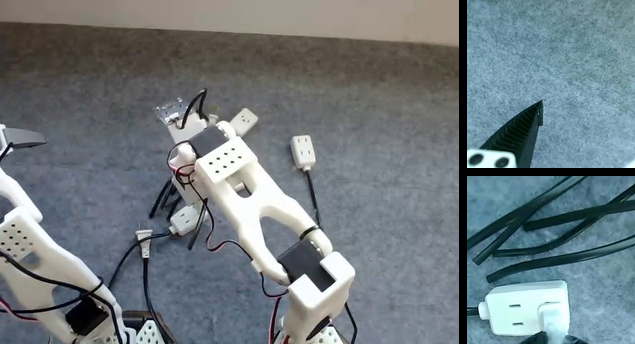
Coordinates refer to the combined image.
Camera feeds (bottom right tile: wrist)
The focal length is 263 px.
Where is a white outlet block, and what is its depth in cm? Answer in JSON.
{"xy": [513, 310], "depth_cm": 16.0}
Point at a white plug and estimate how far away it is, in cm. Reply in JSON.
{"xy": [553, 312], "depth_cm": 15.1}
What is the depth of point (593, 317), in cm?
18.2
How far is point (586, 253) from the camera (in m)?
0.157
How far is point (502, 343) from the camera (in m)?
0.189
